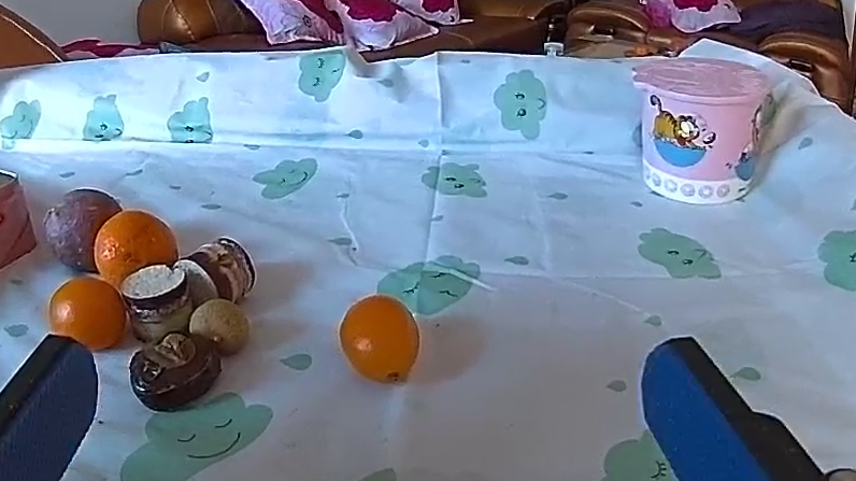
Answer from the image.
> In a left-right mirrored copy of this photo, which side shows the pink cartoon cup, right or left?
Left.
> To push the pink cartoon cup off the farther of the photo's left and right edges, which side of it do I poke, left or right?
Right.
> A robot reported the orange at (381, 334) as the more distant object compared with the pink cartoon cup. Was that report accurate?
No.
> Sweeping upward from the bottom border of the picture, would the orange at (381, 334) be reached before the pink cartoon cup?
Yes.
